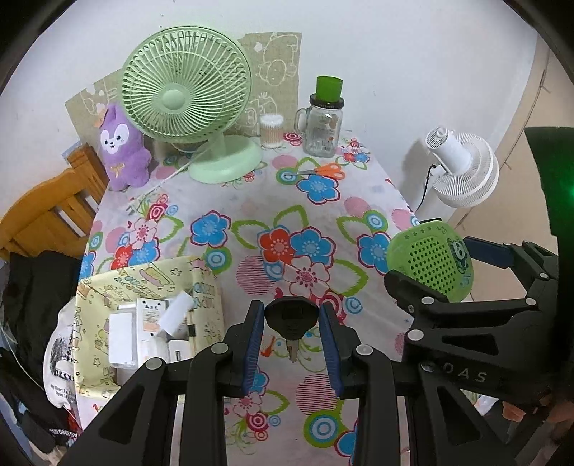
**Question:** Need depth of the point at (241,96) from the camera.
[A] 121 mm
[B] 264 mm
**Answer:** B

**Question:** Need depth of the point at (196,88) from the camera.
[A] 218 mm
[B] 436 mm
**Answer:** A

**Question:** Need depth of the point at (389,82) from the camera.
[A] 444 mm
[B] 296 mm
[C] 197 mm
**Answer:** A

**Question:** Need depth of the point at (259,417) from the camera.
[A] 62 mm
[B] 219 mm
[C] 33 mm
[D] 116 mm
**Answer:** B

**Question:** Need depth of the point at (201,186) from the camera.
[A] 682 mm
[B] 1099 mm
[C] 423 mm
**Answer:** C

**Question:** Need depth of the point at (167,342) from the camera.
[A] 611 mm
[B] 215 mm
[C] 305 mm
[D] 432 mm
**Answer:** B

